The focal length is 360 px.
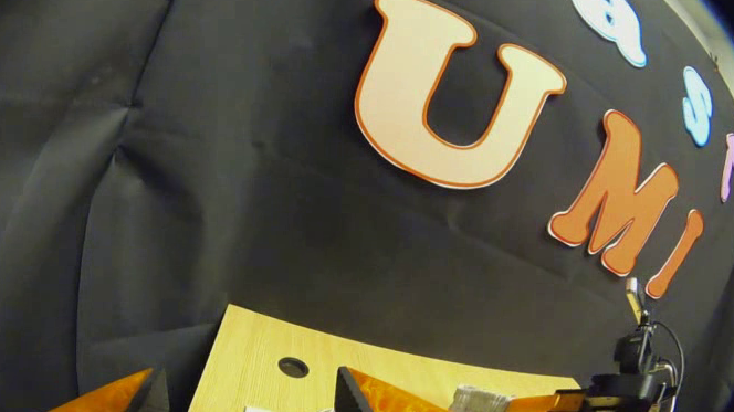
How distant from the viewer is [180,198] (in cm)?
47.3

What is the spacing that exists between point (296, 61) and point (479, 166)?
35.0 centimetres

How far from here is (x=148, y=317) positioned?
503mm

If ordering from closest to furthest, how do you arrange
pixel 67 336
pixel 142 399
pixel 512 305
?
pixel 142 399, pixel 67 336, pixel 512 305

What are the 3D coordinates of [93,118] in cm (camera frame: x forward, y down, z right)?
(31.7, -13.0, -31.4)

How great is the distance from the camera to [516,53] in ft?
1.699

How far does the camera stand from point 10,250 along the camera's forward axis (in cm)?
24.5

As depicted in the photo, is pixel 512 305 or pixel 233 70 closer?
pixel 233 70

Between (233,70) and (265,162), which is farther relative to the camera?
(265,162)

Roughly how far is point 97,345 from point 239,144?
46.4cm

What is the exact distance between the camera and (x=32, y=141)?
0.246m

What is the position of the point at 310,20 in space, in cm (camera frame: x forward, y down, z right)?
(46.9, -32.1, -6.2)

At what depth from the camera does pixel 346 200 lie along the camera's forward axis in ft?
1.952

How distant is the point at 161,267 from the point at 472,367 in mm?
796

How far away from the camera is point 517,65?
1.725 feet

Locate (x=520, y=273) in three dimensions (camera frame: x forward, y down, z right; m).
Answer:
(0.685, 0.146, 0.331)

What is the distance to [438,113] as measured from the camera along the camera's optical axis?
0.553 m

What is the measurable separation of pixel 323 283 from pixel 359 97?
0.387 m

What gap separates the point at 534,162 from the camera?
592mm

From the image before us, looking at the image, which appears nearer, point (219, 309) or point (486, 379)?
point (219, 309)

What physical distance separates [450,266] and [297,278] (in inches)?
11.65

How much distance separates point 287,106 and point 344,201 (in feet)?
0.654

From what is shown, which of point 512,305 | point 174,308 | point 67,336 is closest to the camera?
point 67,336
